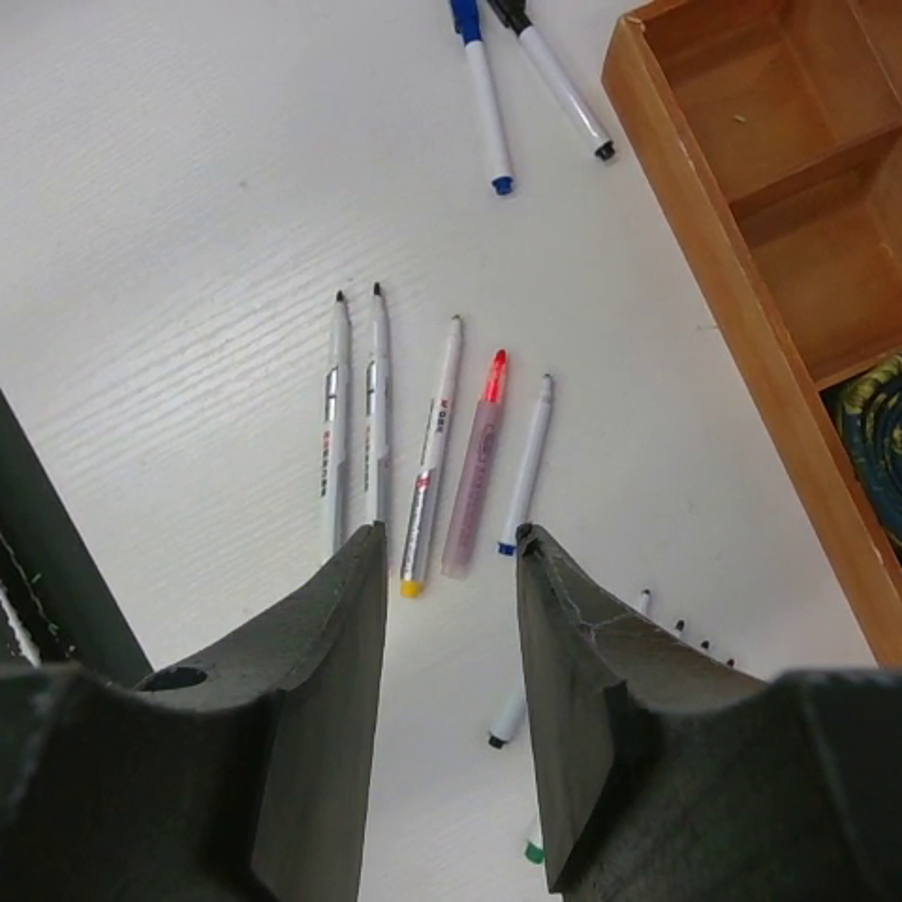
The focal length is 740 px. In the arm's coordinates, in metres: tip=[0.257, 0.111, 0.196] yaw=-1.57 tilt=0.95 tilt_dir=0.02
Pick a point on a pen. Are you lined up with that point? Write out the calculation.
Pen: pixel (425, 497)
Going straight down, the gripper lands at: (464, 515)
Gap right in the picture ≈ -0.017 m
Gap up in the picture ≈ 0.009 m
Picture right, in the arm's axes = (cos(yaw), sin(yaw)) = (cos(-1.57), sin(-1.57)) = (0.001, -1.000)
Picture up, in the arm's axes = (-sin(yaw), cos(yaw)) = (1.000, 0.001)
Move = gap right × picture right + gap up × picture up = -0.017 × (0.001, -1.000) + 0.009 × (1.000, 0.001) = (0.009, 0.017) m
New position = tip + move = (0.257, 0.111) + (0.009, 0.017) = (0.266, 0.128) m
Distance to move = √(0.009² + 0.017²) = 0.019 m
Lined up (within 0.02 m)? 0.019 < 0.02, so yes
